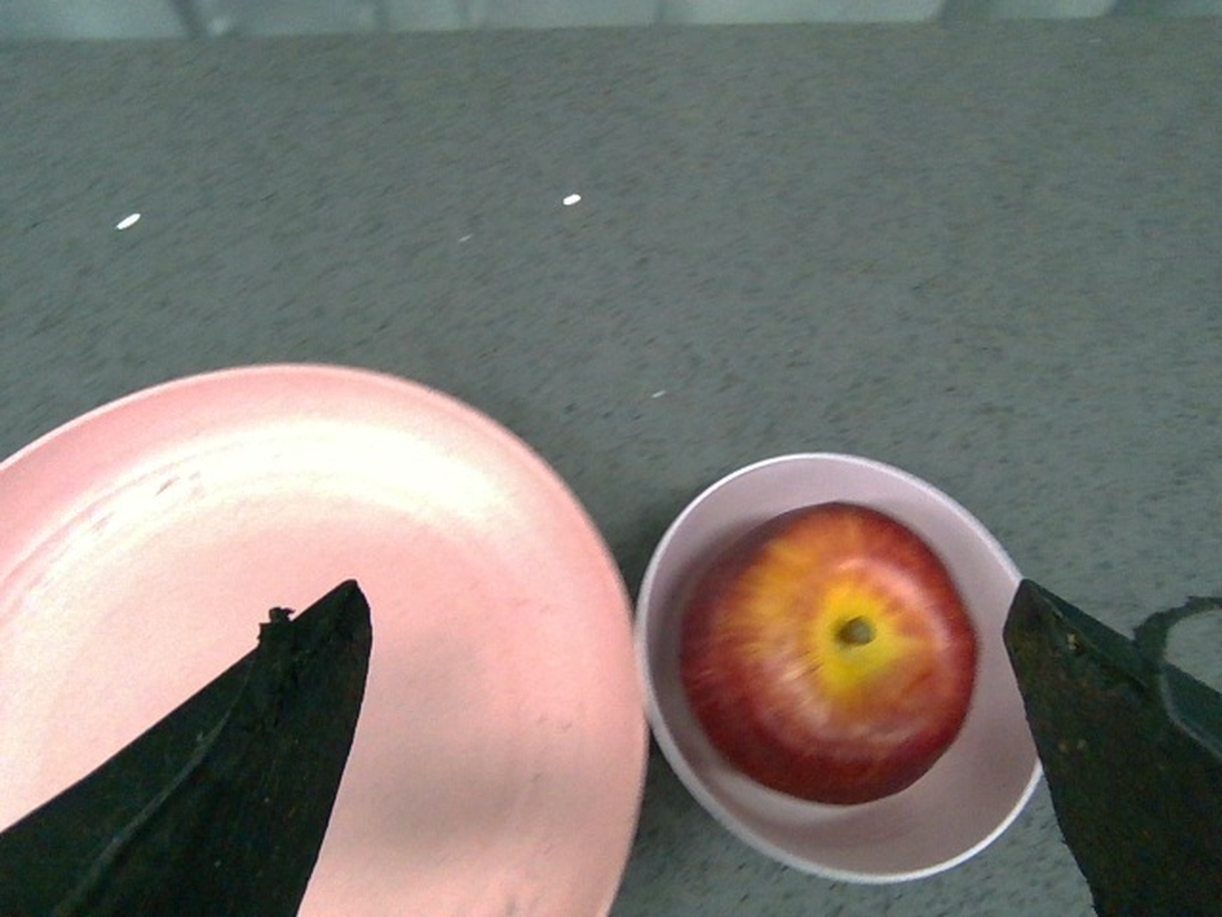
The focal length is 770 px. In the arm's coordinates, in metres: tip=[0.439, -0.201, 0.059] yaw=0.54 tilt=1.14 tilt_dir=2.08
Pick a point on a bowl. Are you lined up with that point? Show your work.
Bowl: at (919, 831)
Where the gripper would land if it went straight down: (605, 815)
Offset right in the picture: about 0.086 m
Offset up in the picture: about -0.004 m
Picture right, in the arm's axes = (cos(yaw), sin(yaw)) = (cos(0.54), sin(0.54)) = (0.858, 0.514)
Picture up, in the arm's axes = (-sin(yaw), cos(yaw)) = (-0.514, 0.858)
Move = offset right * picture right + offset up * picture up = 0.086 * (0.858, 0.514) + (-0.004) * (-0.514, 0.858) = (0.076, 0.041) m
Target = tip + move = (0.439, -0.201) + (0.076, 0.041) = (0.515, -0.160) m
Distance to move = sqrt(0.076^2 + 0.041^2) = 0.086 m
Lined up (within 0.02 m)? 0.086 >= 0.02, so no
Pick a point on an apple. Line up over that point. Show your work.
Apple: at (829, 639)
Where the gripper would land if it went straight down: (605, 815)
Offset right in the picture: about 0.053 m
Offset up in the picture: about 0.034 m
Picture right, in the arm's axes = (cos(yaw), sin(yaw)) = (cos(0.54), sin(0.54)) = (0.858, 0.514)
Picture up, in the arm's axes = (-sin(yaw), cos(yaw)) = (-0.514, 0.858)
Move = offset right * picture right + offset up * picture up = 0.053 * (0.858, 0.514) + 0.034 * (-0.514, 0.858) = (0.028, 0.056) m
Target = tip + move = (0.439, -0.201) + (0.028, 0.056) = (0.467, -0.145) m
Distance to move = sqrt(0.028^2 + 0.056^2) = 0.063 m
Lined up before the move (within 0.02 m)? 0.063 >= 0.02, so no
